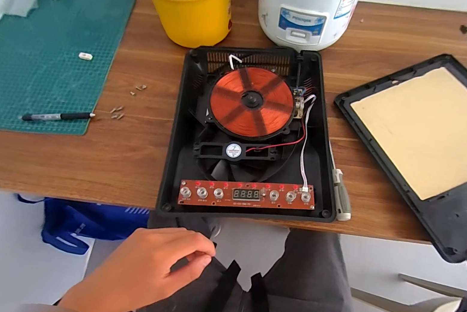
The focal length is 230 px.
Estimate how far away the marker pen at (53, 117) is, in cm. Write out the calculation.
Edges: (20, 117), (95, 115)
Actual span parallel to the image plane ≈ 14.6 cm
Apparent span = √((95 - 20)² + (117 - 115)²) = 75 px
Distance = focal length × actual span / apparent span = 230 × 14.6 / 75 = 44.8 cm
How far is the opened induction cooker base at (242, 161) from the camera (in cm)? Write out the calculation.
Edges: (163, 166), (334, 166)
Actual span parallel to the image plane ≈ 32.2 cm
Apparent span = 334 - 163 = 171 px
Distance = focal length × actual span / apparent span = 230 × 32.2 / 171 = 43.3 cm
